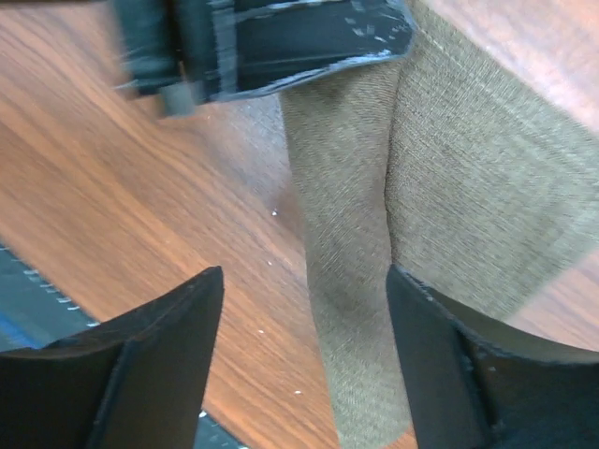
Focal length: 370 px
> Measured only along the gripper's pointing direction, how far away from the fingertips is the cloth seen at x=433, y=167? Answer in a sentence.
The forward offset of the cloth from the gripper's fingertips along the gripper's pointing direction is 52 mm.
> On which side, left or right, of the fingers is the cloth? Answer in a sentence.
To line up with the cloth, the gripper must shift right.
